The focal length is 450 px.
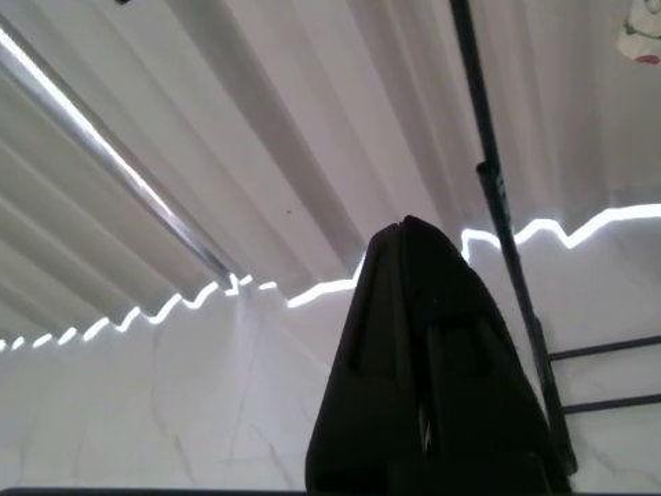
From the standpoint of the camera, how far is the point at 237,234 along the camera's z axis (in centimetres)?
146.2

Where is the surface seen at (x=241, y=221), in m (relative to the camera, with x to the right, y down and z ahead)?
(-0.278, -0.083, 1.420)

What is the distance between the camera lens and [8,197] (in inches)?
57.53

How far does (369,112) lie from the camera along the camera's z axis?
3.610 feet

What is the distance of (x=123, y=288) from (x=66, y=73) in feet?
3.047

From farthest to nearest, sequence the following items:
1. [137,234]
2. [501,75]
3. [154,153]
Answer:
[137,234]
[154,153]
[501,75]

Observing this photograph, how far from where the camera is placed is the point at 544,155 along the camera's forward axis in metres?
1.140

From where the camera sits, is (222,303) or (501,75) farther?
(222,303)

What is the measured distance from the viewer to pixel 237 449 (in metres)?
1.347

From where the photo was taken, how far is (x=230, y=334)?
1.634 metres

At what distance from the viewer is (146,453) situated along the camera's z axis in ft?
4.832

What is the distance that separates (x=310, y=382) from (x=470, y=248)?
649 mm

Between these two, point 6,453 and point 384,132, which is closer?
point 384,132

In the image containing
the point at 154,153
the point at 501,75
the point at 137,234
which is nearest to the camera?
the point at 501,75

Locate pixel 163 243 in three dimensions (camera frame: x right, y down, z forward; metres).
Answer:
(-0.586, -0.017, 1.609)

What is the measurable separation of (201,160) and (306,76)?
400mm

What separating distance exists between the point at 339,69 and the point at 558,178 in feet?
2.127

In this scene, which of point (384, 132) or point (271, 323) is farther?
point (271, 323)

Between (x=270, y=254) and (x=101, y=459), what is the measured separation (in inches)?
34.82

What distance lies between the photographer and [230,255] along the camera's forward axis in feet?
5.263

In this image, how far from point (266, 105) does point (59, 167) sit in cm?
68.8

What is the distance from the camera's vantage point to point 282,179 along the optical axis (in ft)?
4.193

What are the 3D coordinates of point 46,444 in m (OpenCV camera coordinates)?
(-1.032, 0.714, 1.688)
